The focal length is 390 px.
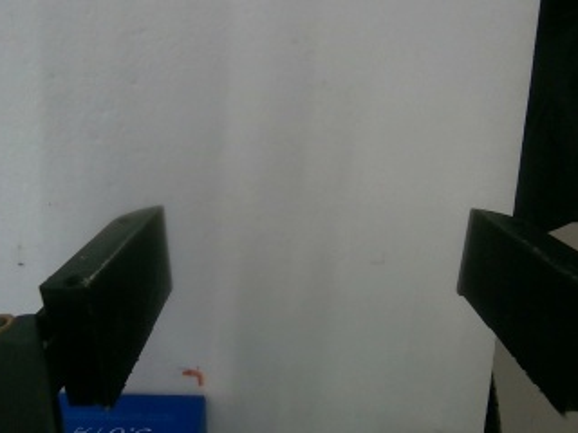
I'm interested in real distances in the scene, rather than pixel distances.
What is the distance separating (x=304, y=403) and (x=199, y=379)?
2.05 inches

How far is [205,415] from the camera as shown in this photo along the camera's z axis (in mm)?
184

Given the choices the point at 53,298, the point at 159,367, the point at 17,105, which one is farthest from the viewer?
the point at 159,367

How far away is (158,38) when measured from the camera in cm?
15.6

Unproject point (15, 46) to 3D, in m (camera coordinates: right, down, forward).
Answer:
(-0.110, -0.069, 0.153)

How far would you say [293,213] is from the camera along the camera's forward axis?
0.173 metres

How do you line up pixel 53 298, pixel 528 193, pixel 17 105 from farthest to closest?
pixel 528 193 → pixel 17 105 → pixel 53 298

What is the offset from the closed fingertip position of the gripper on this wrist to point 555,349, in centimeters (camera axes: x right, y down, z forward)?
(4.4, 1.7, -4.0)

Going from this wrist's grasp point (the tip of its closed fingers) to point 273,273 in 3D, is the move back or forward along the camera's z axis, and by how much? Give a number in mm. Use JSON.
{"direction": "forward", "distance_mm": 64}

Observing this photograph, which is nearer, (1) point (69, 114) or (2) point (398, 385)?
(1) point (69, 114)

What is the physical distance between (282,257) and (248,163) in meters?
0.044

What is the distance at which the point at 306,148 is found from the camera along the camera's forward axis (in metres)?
0.168

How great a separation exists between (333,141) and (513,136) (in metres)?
0.080

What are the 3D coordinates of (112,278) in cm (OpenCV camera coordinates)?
(-3.4, 1.2, 7.5)

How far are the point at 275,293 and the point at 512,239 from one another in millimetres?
112

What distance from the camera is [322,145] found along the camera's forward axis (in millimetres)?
168

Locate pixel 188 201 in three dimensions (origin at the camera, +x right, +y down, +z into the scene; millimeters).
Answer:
(-43, -7, 169)

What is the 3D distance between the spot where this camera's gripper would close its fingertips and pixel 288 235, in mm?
61

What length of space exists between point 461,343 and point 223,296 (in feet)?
0.382

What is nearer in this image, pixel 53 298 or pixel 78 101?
pixel 53 298

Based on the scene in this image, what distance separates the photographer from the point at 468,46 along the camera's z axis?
0.165 m

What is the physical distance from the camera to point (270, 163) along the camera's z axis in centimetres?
16.8

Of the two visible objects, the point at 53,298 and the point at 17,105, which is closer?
the point at 53,298

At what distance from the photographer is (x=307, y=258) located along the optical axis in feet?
0.581

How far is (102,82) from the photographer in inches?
6.20

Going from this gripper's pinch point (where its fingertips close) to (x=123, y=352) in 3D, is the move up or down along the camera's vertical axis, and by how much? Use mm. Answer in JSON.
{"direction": "down", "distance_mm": 21}

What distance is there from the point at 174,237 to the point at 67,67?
82 millimetres
